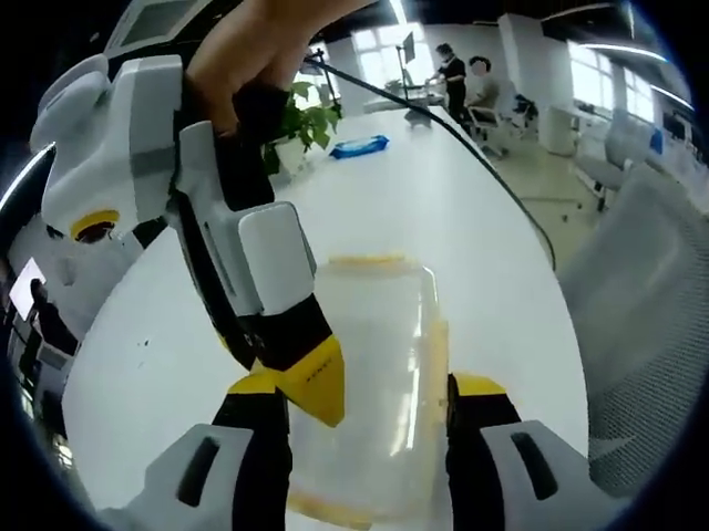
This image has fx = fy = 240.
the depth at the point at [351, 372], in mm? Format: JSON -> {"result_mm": 187}
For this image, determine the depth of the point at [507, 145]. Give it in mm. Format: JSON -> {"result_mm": 2568}
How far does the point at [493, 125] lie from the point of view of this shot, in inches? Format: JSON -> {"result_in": 86.1}
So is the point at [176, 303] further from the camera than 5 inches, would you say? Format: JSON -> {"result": true}
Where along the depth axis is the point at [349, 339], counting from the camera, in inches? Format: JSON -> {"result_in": 8.3}
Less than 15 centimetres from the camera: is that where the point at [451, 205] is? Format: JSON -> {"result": false}
